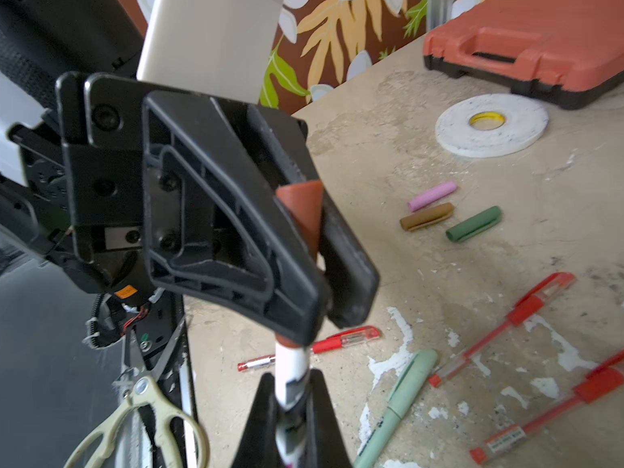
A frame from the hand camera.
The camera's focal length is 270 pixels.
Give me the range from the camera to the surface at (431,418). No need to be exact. approximately 0.22 metres
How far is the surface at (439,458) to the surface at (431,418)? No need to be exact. approximately 0.02 metres
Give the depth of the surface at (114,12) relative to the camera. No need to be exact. approximately 0.13 metres
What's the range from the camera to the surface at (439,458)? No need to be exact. approximately 0.21 metres
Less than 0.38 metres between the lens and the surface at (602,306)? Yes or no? yes
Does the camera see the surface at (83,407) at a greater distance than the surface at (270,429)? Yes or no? yes
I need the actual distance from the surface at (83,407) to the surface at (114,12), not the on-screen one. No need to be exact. approximately 0.39 metres
